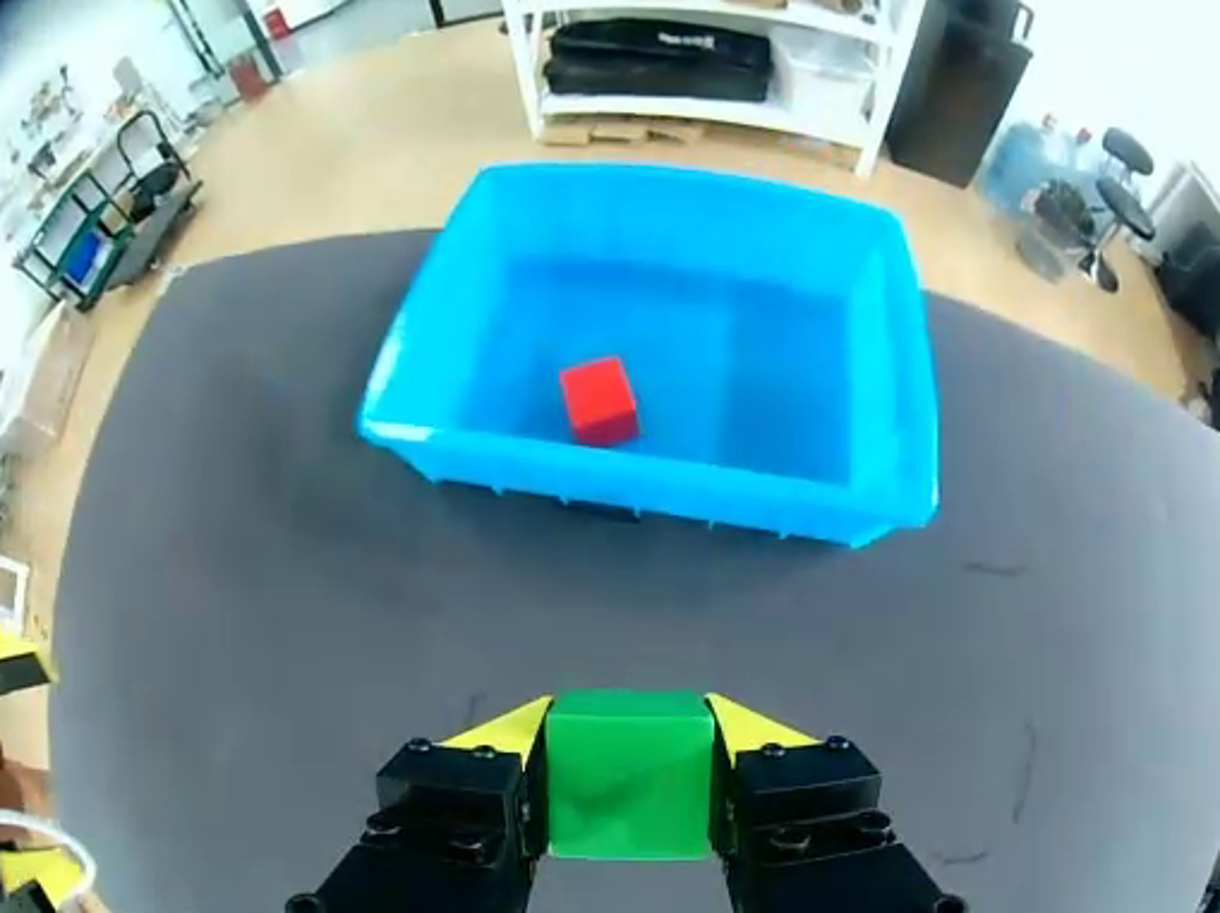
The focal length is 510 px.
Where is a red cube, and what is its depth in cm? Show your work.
Position in the image: (595, 389)
Endpoints: (569, 409), (635, 395)
Span in the image = √((635 - 569)² + (409 - 395)²) = 67 px
True span ≈ 3.0 cm
Distance = focal length · true span / span in the image = 510 · 3.0 / 67 = 22.8 cm
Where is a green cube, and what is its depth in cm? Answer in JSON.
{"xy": [629, 753], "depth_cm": 9.4}
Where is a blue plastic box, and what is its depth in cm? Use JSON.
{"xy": [756, 305], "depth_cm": 26.8}
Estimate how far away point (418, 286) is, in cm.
19.4
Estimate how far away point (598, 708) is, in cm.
10.2
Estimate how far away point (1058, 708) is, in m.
0.205
